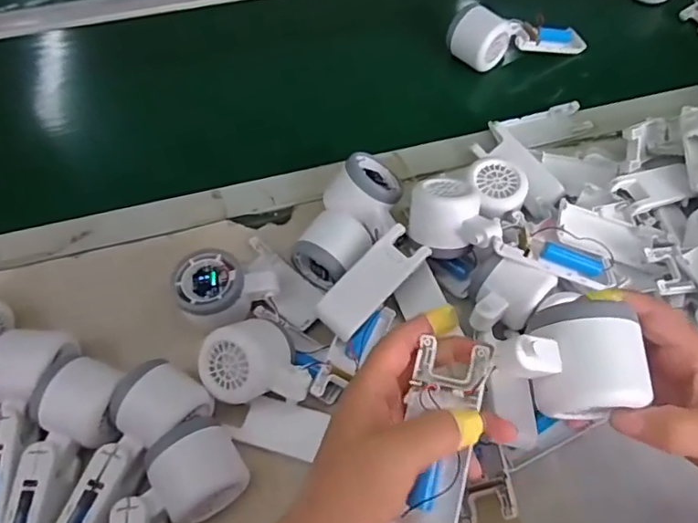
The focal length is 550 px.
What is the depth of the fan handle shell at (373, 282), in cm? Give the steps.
Edges: (426, 247), (337, 337)
True span: about 10.7 cm
Apparent span = sqrt((426 - 337)^2 + (337 - 247)^2) = 127 px
Depth = focal length * true span / apparent span = 550 * 10.7 / 127 = 46.3 cm
